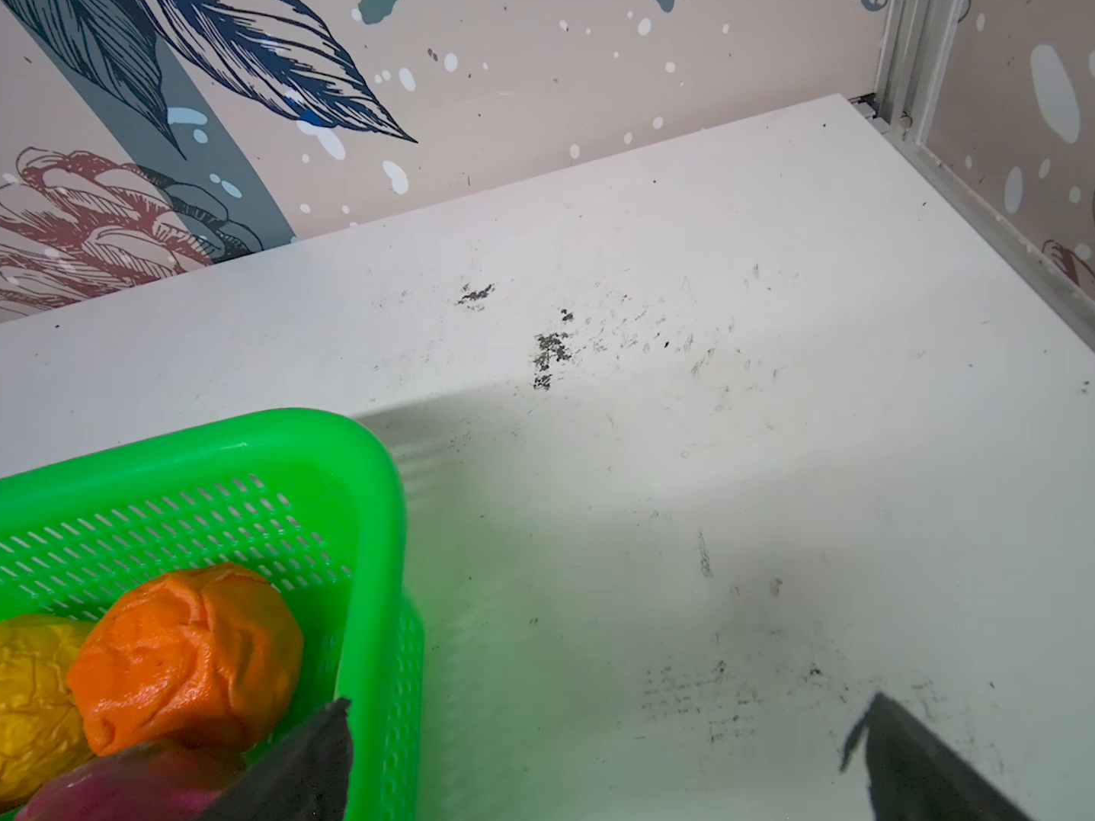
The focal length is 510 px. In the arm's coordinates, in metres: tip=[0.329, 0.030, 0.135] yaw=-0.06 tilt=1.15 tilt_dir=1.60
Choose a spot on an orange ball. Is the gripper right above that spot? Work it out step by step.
Orange ball: pixel (187, 667)
Spot straight below the gripper: (670, 797)
Offset right in the image ≈ -0.163 m
Offset up in the image ≈ 0.034 m
Image right, in the arm's axes = (cos(yaw), sin(yaw)) = (cos(-0.06), sin(-0.06)) = (0.998, -0.060)
Image up, in the arm's axes = (-sin(yaw), cos(yaw)) = (0.060, 0.998)
Move = offset right * image right + offset up * image up = -0.163 * (0.998, -0.060) + 0.034 * (0.060, 0.998) = (-0.161, 0.044) m
New position = tip + move = (0.329, 0.030) + (-0.161, 0.044) = (0.168, 0.074) m
Length of the move = sqrt((-0.161)^2 + 0.044^2) = 0.167 m
Lined up (within 0.02 m)? 0.167 >= 0.02, so no
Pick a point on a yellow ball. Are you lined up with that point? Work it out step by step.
Yellow ball: pixel (20, 747)
Spot straight below the gripper: (670, 797)
Offset right in the image ≈ -0.236 m
Offset up in the image ≈ 0.016 m
Image right, in the arm's axes = (cos(yaw), sin(yaw)) = (cos(-0.06), sin(-0.06)) = (0.998, -0.060)
Image up, in the arm's axes = (-sin(yaw), cos(yaw)) = (0.060, 0.998)
Move = offset right * image right + offset up * image up = -0.236 * (0.998, -0.060) + 0.016 * (0.060, 0.998) = (-0.235, 0.030) m
New position = tip + move = (0.329, 0.030) + (-0.235, 0.030) = (0.094, 0.060) m
Length of the move = sqrt((-0.235)^2 + 0.030^2) = 0.237 m
Lined up (within 0.02 m)? 0.237 >= 0.02, so no
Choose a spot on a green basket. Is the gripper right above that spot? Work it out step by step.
Green basket: pixel (273, 492)
Spot straight below the gripper: (670, 797)
Offset right in the image ≈ -0.146 m
Offset up in the image ≈ 0.093 m
Image right, in the arm's axes = (cos(yaw), sin(yaw)) = (cos(-0.06), sin(-0.06)) = (0.998, -0.060)
Image up, in the arm's axes = (-sin(yaw), cos(yaw)) = (0.060, 0.998)
Move = offset right * image right + offset up * image up = -0.146 * (0.998, -0.060) + 0.093 * (0.060, 0.998) = (-0.140, 0.102) m
New position = tip + move = (0.329, 0.030) + (-0.140, 0.102) = (0.189, 0.132) m
Length of the move = sqrt((-0.140)^2 + 0.102^2) = 0.173 m
Lined up (within 0.02 m)? 0.173 >= 0.02, so no
